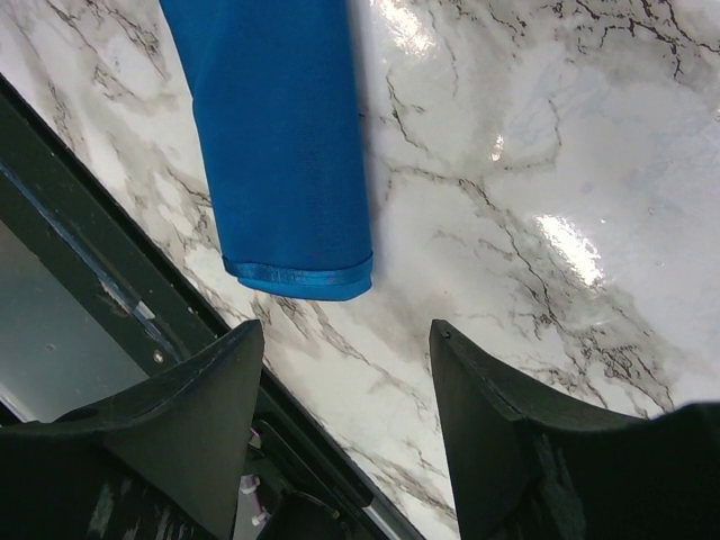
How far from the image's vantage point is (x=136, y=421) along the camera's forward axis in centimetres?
6.9

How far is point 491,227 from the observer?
0.18 m

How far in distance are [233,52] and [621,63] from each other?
136 millimetres

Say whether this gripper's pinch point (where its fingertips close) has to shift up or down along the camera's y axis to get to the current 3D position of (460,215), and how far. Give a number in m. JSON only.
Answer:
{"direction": "up", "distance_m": 0.043}

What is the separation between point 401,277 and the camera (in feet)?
0.71

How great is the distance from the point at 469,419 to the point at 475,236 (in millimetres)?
107

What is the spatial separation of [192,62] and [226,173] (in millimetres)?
48

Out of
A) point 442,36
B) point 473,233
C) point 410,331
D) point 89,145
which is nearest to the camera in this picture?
point 442,36

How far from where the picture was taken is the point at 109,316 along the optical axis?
1.207 ft

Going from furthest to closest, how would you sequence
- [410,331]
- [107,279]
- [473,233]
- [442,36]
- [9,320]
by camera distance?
[9,320], [107,279], [410,331], [473,233], [442,36]

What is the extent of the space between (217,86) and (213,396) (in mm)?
134

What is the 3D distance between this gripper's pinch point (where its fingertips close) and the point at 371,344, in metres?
0.10

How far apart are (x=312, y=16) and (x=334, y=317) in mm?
151

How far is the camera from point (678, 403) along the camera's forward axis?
0.19m

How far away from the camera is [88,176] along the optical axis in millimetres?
293

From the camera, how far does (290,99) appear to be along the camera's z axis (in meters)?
0.17

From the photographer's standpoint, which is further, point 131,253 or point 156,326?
point 156,326

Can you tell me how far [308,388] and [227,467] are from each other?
0.634 ft

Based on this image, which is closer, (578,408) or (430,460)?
(578,408)

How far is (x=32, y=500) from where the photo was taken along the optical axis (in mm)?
50

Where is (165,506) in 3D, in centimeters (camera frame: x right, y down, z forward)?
(-3.4, 4.1, 7.6)

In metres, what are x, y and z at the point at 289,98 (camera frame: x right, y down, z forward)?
(-0.029, -0.068, 0.172)

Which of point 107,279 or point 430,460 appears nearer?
point 430,460

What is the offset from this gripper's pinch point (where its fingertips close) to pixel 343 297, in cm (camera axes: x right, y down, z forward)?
(-0.3, -0.8, 6.4)

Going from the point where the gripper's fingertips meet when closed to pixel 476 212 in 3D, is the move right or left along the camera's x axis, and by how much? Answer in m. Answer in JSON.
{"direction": "right", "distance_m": 0.053}

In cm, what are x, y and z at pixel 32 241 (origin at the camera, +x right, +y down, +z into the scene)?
(-27.3, -2.6, 36.0)

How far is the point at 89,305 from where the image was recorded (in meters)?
0.37
